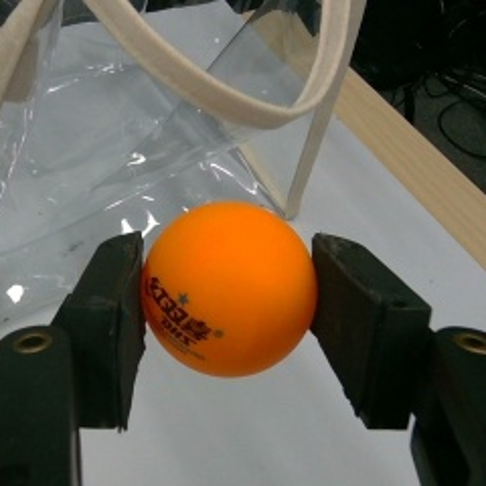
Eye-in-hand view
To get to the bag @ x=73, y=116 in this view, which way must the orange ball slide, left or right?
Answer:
Left
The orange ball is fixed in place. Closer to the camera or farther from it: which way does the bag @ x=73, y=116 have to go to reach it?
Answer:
Closer
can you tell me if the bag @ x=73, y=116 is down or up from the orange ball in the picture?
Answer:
Up
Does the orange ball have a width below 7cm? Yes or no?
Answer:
Yes
